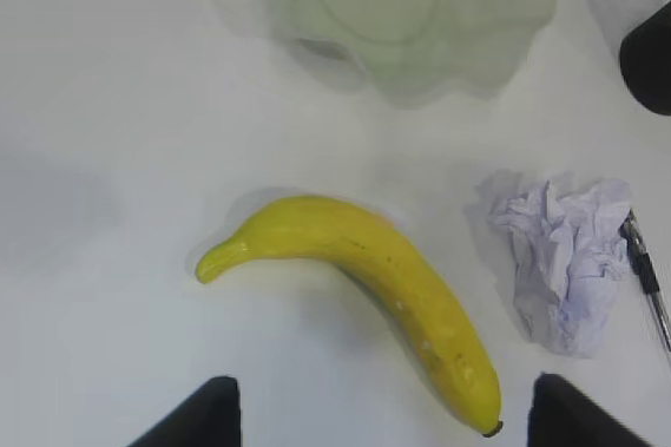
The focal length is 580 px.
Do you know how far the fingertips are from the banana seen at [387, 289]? approximately 20.3 centimetres
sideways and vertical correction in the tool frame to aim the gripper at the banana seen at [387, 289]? 0.3 centimetres to the right, 5.6 centimetres down
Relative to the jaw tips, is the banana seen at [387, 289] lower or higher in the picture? higher
